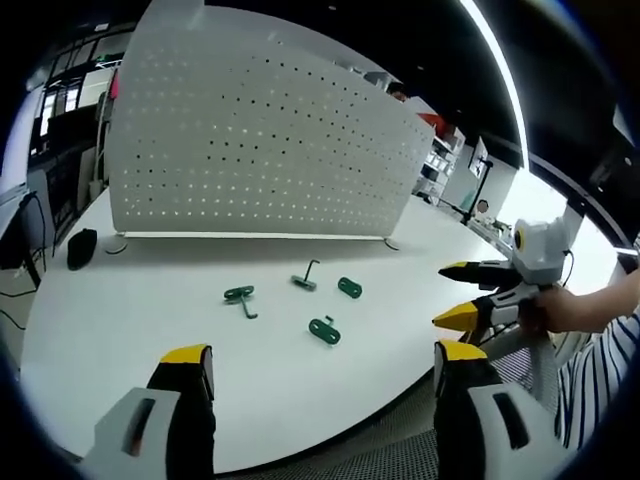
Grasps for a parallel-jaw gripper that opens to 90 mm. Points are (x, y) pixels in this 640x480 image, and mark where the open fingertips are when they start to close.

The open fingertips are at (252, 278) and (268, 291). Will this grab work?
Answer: No

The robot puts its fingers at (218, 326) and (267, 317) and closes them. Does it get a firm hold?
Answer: No

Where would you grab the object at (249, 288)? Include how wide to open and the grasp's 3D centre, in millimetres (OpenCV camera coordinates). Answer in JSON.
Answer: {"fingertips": [[216, 300], [261, 294]], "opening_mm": 67, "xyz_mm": [-114, 71, 272]}

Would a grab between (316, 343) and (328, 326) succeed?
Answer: Yes

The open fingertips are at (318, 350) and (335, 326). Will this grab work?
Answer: Yes

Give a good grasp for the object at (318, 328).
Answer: [[294, 319], [351, 347]]

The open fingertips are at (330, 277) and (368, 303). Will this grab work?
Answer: Yes

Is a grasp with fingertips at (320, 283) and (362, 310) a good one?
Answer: No

